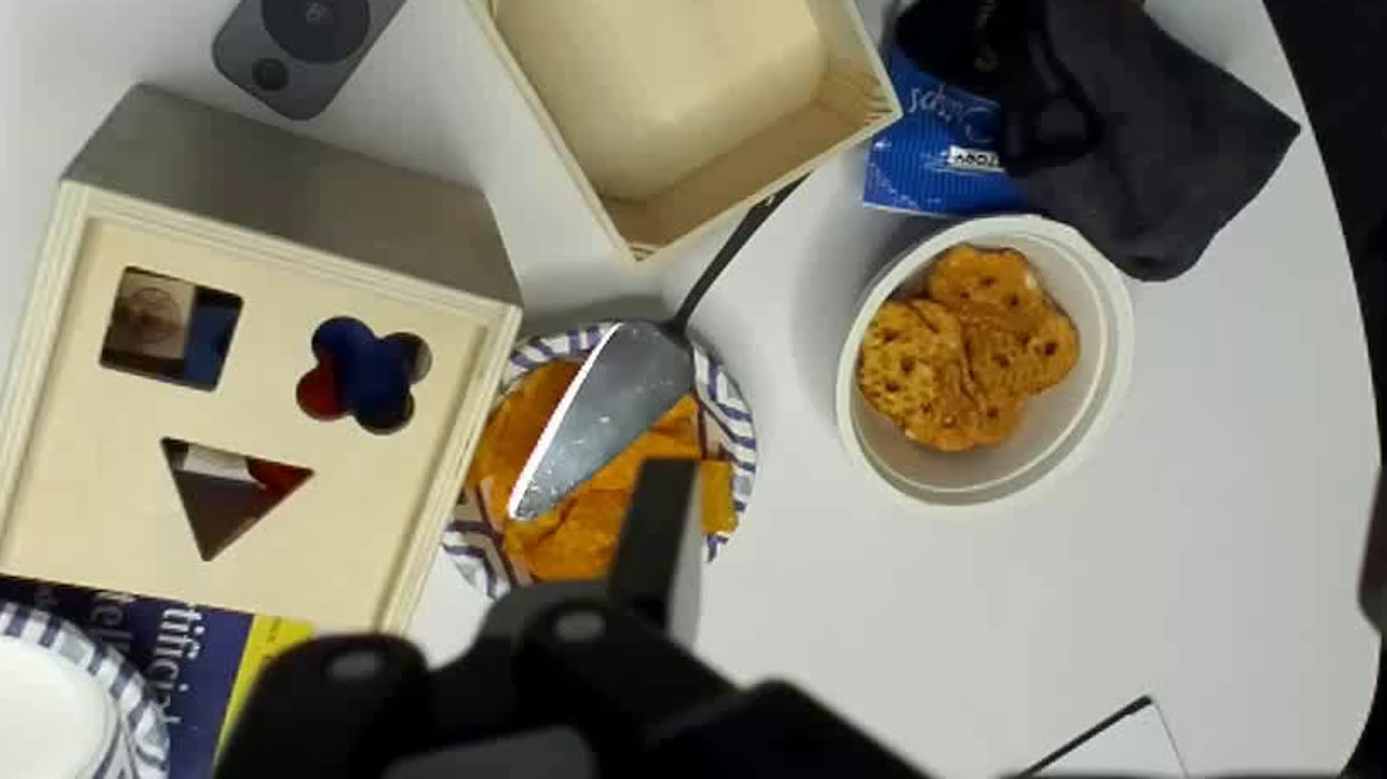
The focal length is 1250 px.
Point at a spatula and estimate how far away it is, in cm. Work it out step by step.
Position in the image: (605, 426)
Edge pixels: (631, 322), (691, 387)
Span in the image = sqrt((691 - 631)^2 + (387 - 322)^2) = 88 px
Physical span: about 4.1 cm
Distance from the camera = focal length * physical span / span in the image = 1250 * 4.1 / 88 = 58.2 cm
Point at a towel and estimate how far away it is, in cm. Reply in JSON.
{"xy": [1158, 109], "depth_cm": 54.4}
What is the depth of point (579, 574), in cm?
59.1
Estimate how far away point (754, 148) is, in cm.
55.9
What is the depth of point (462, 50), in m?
0.510
